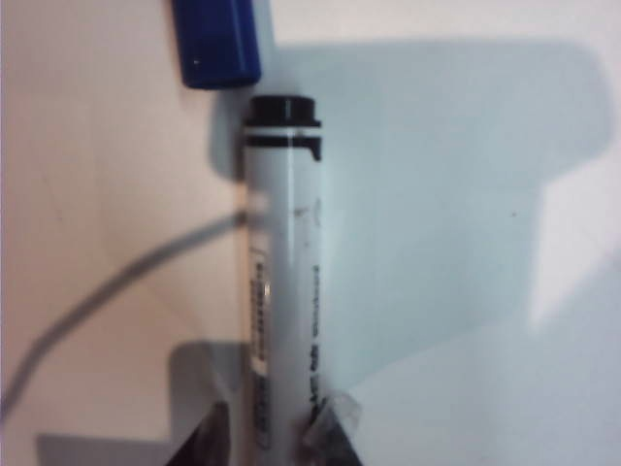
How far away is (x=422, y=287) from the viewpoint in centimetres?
10.1

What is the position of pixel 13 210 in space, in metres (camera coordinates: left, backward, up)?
(0.073, -0.106, 0.005)

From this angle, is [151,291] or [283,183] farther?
[151,291]

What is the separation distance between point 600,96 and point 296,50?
6.2 centimetres

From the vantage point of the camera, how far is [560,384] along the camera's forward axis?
103 millimetres

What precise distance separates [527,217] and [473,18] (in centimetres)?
4.3

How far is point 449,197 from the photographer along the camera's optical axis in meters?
0.096

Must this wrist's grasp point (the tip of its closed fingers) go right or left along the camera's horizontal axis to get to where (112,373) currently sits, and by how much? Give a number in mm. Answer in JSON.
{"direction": "left", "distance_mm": 43}

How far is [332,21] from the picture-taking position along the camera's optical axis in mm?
91

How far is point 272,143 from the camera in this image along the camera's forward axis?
0.080 metres

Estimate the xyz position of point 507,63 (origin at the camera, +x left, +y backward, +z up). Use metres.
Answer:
(-0.039, -0.090, 0.034)

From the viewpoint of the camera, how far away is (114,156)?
10.1 centimetres

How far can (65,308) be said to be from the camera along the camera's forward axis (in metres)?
0.111

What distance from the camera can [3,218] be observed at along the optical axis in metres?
0.107

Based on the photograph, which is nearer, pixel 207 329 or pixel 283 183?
pixel 283 183

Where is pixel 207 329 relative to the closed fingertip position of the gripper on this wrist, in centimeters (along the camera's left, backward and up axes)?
(1.8, -1.3, 1.3)

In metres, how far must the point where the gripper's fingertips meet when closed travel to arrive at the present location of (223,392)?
0.022

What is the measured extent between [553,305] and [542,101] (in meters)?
0.045

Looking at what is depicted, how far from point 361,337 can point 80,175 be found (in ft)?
0.249

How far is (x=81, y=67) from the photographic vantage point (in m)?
0.097

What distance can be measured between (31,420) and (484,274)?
0.124 m

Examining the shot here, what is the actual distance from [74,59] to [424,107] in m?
0.077

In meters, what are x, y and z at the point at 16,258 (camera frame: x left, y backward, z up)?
(0.074, -0.109, -0.007)
